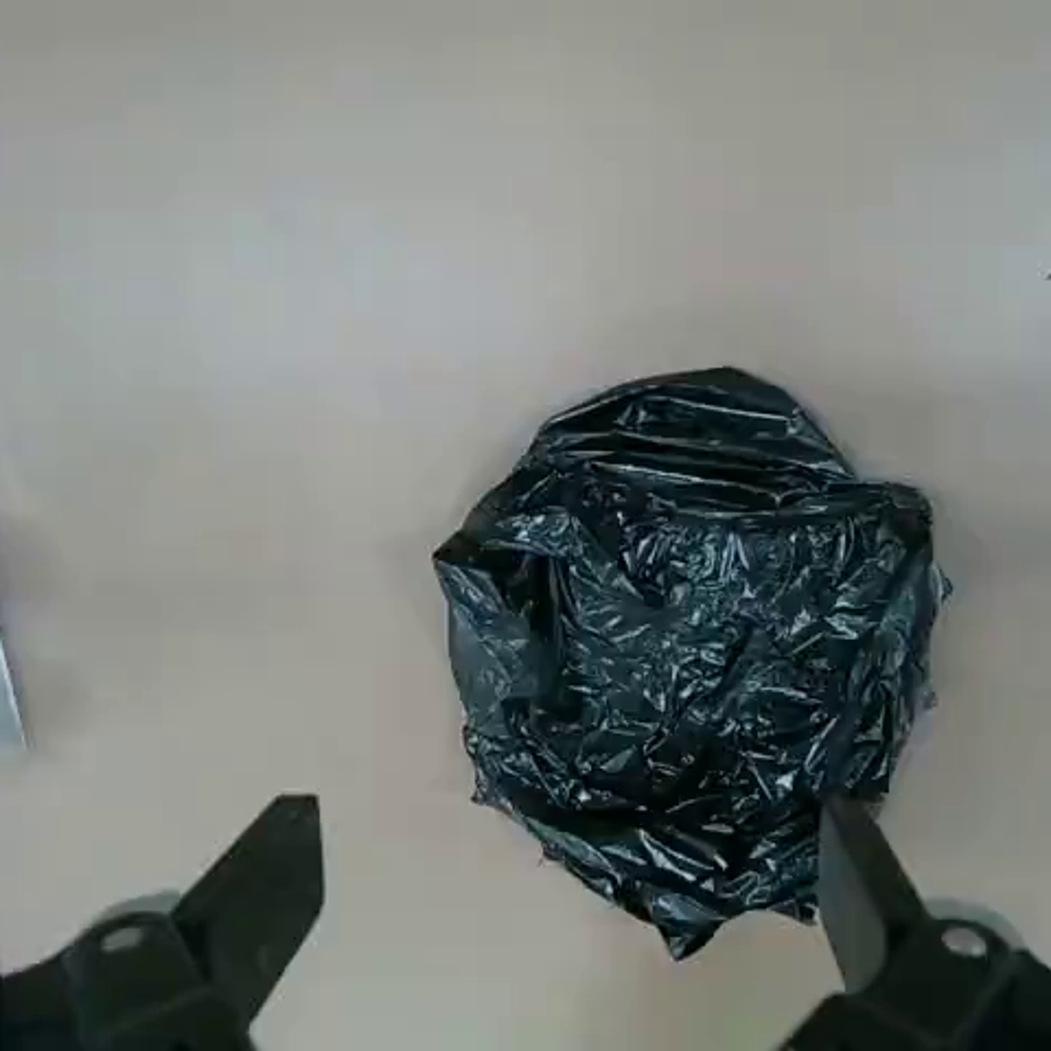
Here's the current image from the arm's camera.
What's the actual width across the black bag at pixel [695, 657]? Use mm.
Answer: 331
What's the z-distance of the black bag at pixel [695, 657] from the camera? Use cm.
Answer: 59.9
